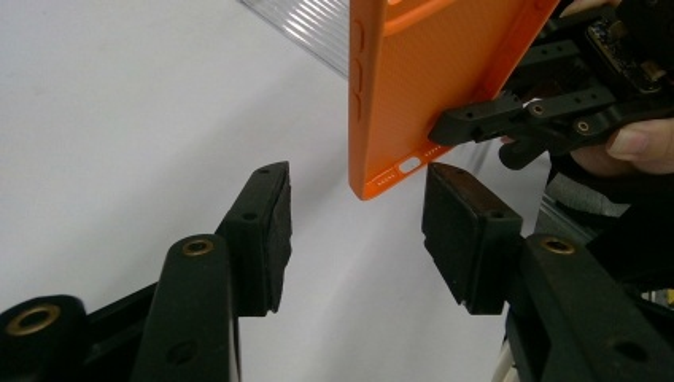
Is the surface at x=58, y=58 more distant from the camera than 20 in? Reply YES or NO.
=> NO.
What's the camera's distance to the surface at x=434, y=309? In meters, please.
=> 0.241 m.
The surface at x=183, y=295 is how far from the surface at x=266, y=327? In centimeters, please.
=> 15.4 cm.
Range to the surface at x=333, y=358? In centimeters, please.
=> 20.6 cm.
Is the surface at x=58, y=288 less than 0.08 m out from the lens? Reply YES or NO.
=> NO.
